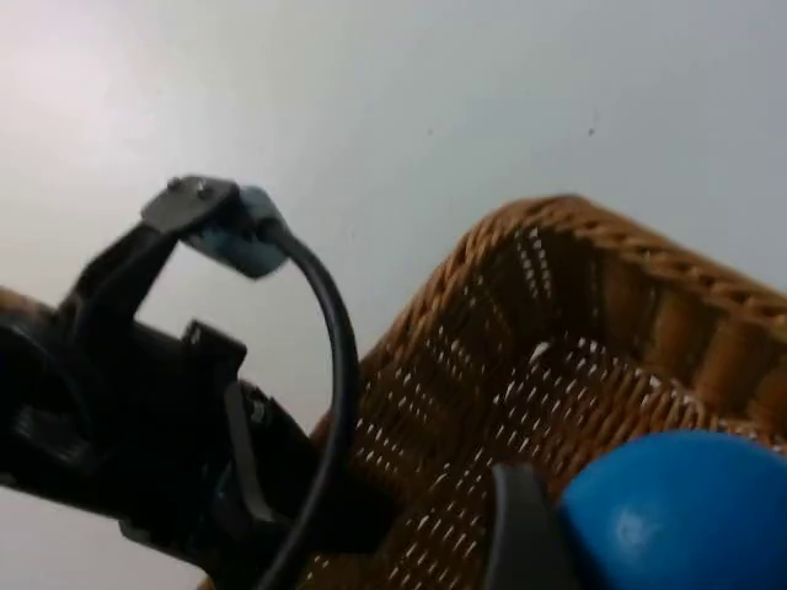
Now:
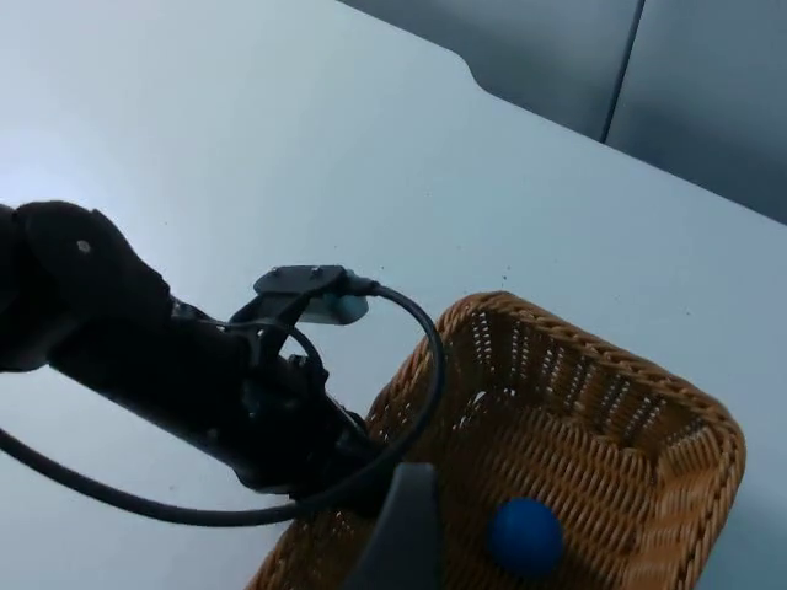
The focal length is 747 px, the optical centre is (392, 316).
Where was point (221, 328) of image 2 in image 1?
moved
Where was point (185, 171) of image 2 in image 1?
[173, 25]
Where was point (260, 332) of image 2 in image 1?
moved
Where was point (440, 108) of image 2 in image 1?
out of view
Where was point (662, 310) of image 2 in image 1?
out of view
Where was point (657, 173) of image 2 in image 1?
out of view
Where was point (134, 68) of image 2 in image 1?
out of view
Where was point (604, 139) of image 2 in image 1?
out of view
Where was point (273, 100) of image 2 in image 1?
out of view
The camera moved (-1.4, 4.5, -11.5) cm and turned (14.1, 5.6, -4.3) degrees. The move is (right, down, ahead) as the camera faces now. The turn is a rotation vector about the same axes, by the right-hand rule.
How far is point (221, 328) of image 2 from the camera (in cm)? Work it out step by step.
In image 1: it moved, so can't triangulate
Depth ≈ 36.1 cm
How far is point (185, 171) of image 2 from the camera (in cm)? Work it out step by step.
In image 1: (173, 25)
Lens distortion: small
Without the rotation = (173, 25) rotated by (-14.1, -5.6, 4.3) degrees = (123, 199)
Shift in x = 123 - 185 = -62 px
Pixels from centre = 123 - 392 = -269 px
Depth = (focal length × move right - pixels from centre × move ahead) / shift = (747 × (-1.4) - (-269) × (-11.5)) / (-62) = (-1045.8 - 3093.5) / (-62) = -4139.3 / (-62) = 66.8 cm
